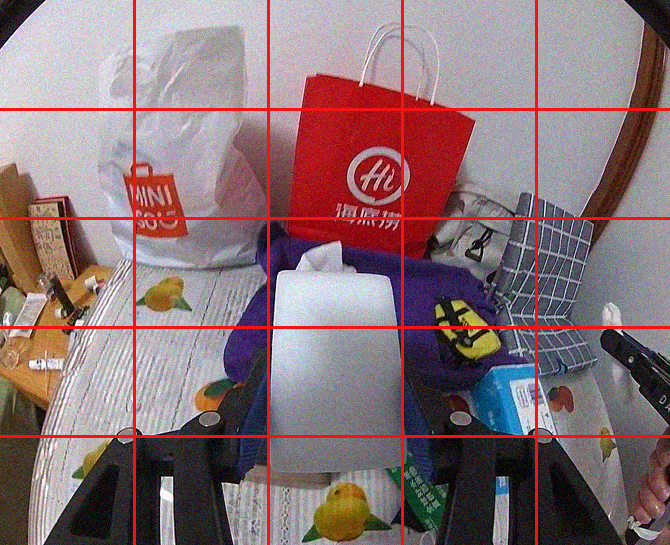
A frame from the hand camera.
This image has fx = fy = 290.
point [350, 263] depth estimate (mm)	441
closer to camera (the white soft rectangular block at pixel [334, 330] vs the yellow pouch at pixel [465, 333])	white soft rectangular block
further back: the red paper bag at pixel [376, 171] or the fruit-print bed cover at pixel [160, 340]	red paper bag
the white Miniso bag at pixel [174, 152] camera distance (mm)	248
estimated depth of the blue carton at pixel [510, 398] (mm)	265
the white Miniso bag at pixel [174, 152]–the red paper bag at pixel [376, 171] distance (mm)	250
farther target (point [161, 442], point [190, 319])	point [190, 319]
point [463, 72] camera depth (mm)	363
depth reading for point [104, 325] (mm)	287
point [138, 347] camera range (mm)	282
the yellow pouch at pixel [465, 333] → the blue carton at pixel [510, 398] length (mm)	118
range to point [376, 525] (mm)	197
